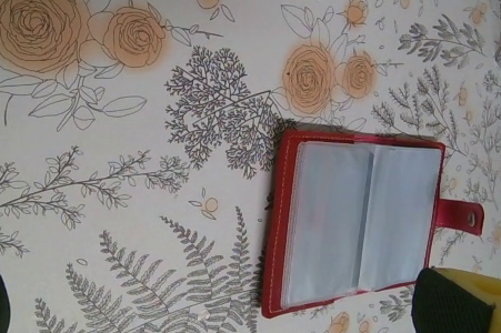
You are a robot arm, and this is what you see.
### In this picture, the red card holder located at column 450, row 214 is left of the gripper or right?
right

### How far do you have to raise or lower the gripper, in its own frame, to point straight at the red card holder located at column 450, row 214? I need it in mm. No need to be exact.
115 down

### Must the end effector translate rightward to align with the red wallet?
yes

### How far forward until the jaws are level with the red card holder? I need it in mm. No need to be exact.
182

